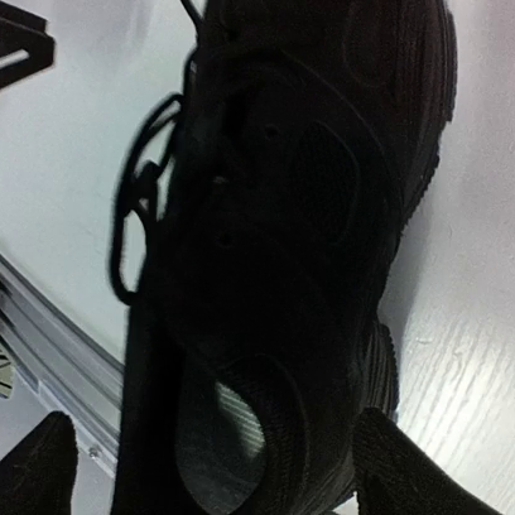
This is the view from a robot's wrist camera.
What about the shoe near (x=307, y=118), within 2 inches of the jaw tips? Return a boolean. false
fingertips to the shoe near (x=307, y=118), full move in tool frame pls 0.8 inches right / 2.4 inches up / 1.8 inches forward
